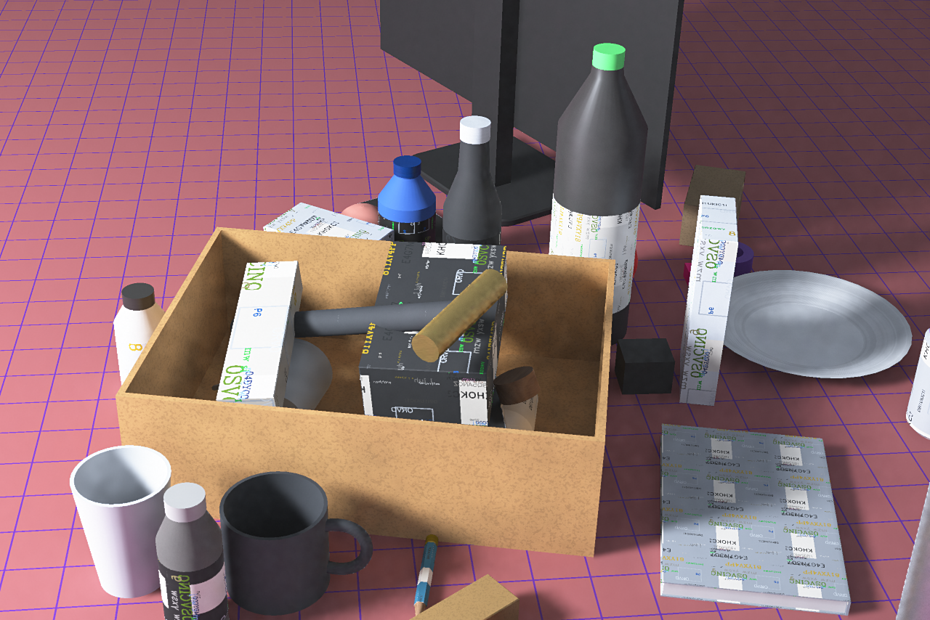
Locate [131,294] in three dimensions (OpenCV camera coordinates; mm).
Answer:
(-313, -15, 1274)

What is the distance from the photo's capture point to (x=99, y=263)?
1537 millimetres

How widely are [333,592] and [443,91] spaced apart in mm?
1061

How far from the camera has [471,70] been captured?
67.96 inches

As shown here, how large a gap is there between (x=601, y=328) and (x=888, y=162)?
670 millimetres

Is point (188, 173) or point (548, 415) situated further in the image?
point (188, 173)

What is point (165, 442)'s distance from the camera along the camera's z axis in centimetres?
113.0

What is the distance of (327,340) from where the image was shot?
140.7 cm

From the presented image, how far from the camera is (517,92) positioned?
1656 mm

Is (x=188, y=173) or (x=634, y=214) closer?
(x=634, y=214)

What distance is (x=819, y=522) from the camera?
1.16 meters

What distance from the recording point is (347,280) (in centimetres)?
137.3

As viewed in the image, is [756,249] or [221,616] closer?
[221,616]

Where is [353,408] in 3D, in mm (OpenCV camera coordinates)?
(-107, 95, 1306)

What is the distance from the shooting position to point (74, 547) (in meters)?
1.13

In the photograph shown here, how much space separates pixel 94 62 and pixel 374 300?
90.6cm

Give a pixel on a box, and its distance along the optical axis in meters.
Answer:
[262, 335], 1.211 meters

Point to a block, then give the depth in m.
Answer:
(644, 366), 1.327 m

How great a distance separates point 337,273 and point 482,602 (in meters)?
0.44
